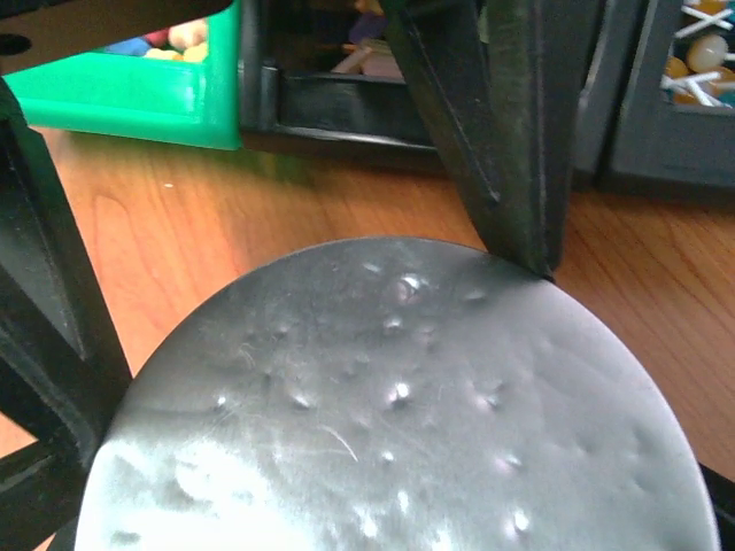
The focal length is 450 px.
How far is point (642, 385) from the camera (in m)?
0.066
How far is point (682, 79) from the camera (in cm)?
17.0
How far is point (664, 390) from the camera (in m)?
0.132
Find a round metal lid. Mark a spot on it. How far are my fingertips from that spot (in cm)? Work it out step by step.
Where the fingertips would meet: at (373, 434), depth: about 9.5 cm
Round metal lid: at (373, 393), depth: about 6.9 cm
Forward = object depth - fingertip depth = 6.9 - 9.5 = -2.6 cm
Right of the fingertips: about 0.0 cm
Down from the fingertips: about -1.6 cm
Total distance = sqrt(forward^2 + right^2 + down^2) = sqrt((-2.6)^2 + 0.0^2 + (-1.6)^2) = 3.1 cm
